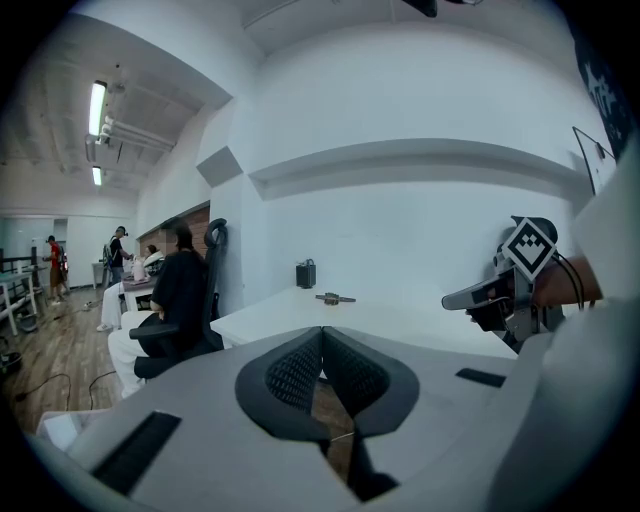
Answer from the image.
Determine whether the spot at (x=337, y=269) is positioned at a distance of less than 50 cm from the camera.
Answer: nope
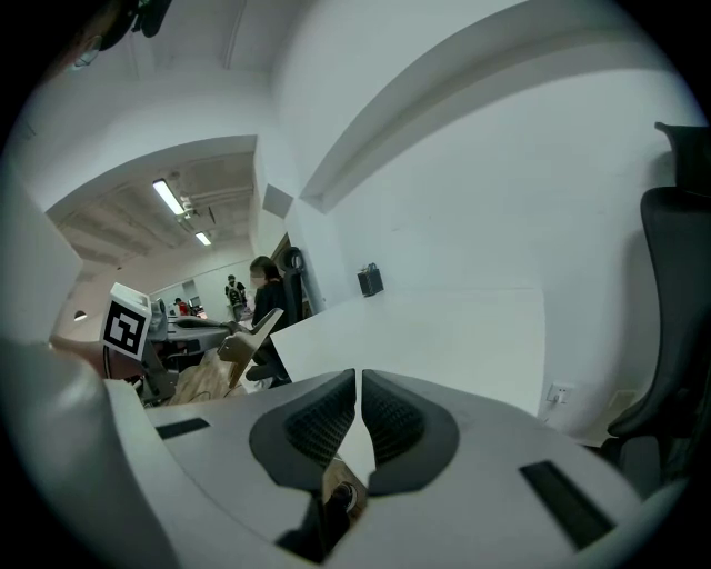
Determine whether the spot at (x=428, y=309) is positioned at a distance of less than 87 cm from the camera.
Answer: yep
